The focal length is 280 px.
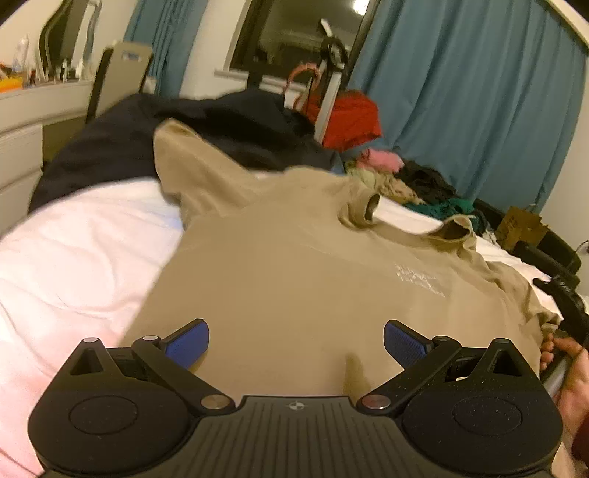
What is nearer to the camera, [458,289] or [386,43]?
[458,289]

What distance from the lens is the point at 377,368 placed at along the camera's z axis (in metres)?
0.178

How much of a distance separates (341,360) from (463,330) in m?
0.154

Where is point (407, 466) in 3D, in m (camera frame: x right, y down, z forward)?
(0.021, 0.041, 0.036)

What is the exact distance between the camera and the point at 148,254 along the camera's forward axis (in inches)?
8.48

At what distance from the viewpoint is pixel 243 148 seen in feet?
1.275

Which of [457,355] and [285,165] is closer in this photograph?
[457,355]

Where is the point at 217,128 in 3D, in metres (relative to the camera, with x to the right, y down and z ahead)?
(-0.120, -0.184, 0.369)

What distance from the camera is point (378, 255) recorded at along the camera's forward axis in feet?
1.038

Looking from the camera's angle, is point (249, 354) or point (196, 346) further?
point (249, 354)

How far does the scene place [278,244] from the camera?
27.4 cm

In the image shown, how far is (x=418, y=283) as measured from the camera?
11.28 inches

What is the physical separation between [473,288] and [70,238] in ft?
1.593

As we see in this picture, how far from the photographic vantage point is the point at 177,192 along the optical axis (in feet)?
0.977

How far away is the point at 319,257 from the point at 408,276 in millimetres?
110

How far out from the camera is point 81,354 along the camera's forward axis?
0.218ft

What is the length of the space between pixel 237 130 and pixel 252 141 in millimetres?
32
